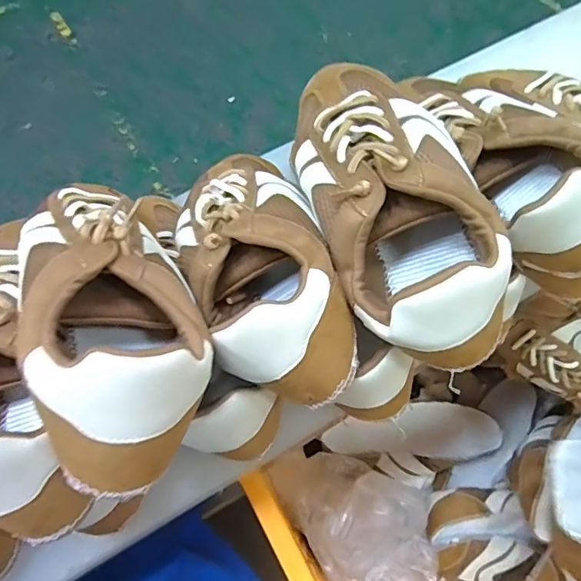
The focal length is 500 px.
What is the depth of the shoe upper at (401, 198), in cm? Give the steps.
Endpoints: (340, 62), (469, 370)
Actual size ≈ 21.2 cm
Size in the image = sqrt((469 - 340)^2 + (370 - 62)^2) = 334 px
Distance = focal length * actual size / size in the image = 500 * 21.2 / 334 = 31.7 cm
